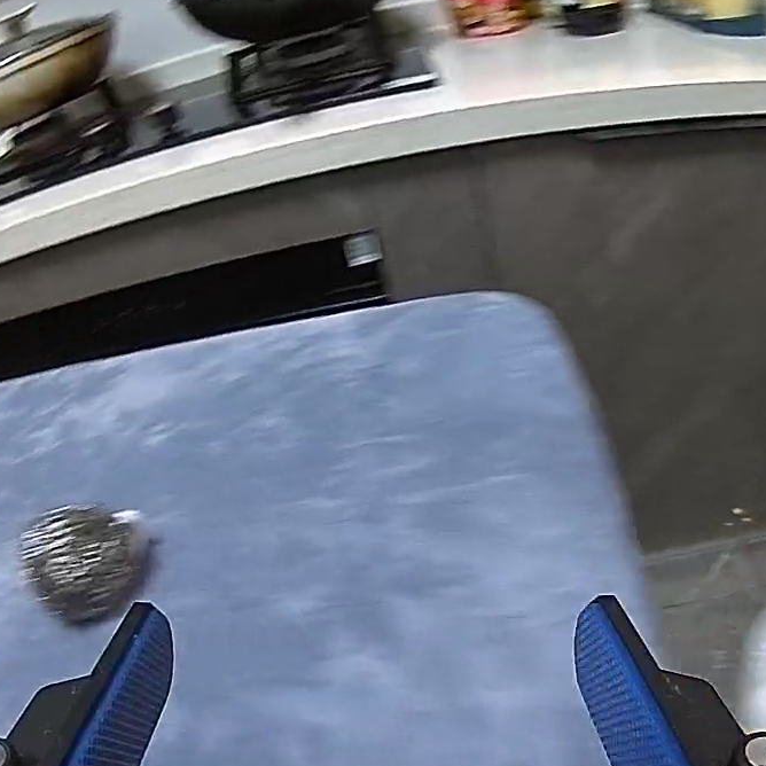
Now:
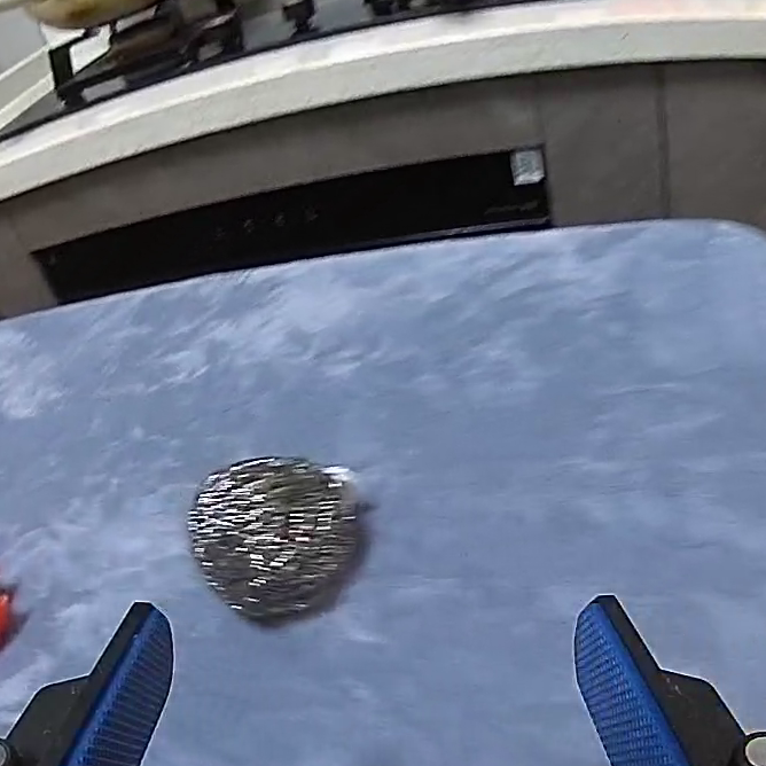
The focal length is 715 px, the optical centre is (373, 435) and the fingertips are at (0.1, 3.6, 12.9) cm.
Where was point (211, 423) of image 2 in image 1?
[59, 485]
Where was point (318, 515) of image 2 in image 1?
[107, 545]
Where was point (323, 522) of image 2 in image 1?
[110, 549]
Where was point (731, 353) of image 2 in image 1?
[463, 406]
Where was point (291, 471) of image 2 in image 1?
[90, 513]
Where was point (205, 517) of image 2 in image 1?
[29, 547]
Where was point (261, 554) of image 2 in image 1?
[62, 571]
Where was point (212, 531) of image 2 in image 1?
[31, 557]
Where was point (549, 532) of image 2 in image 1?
[280, 558]
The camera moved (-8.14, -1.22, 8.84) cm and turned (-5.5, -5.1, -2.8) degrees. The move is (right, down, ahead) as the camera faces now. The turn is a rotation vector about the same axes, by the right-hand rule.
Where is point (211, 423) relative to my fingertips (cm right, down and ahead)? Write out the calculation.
In image 1: (59, 485)
Lens distortion: too large to triangulate
Depth by eye ≈ 34.9 cm
Right of the camera = (x - centre x) * depth / focal length = (211 - 373) * 34.9 / 715 = -7.9 cm
Down from the camera = (y - centre y) * depth / focal length = (423 - 435) * 34.9 / 715 = -0.6 cm
Offset = (right, down, depth) - fingertips = (-7.9, -0.6, 34.9) - (0.1, 3.6, 12.9) = (-8.0, -4.2, 22.0) cm
If I closed now, would that point be between the fingertips? no
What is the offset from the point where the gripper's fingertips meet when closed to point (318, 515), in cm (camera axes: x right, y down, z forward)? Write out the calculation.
In image 1: (107, 545)
Lens distortion: too large to triangulate
Depth by eye ≈ 24.3 cm
Right of the camera = (x - centre x) * depth / focal length = (318 - 373) * 24.3 / 715 = -1.9 cm
Down from the camera = (y - centre y) * depth / focal length = (515 - 435) * 24.3 / 715 = 2.7 cm
Offset = (right, down, depth) - fingertips = (-1.9, 2.7, 24.3) - (0.1, 3.6, 12.9) = (-2.0, -0.9, 11.4) cm
If I closed now, would that point be between the fingertips? no
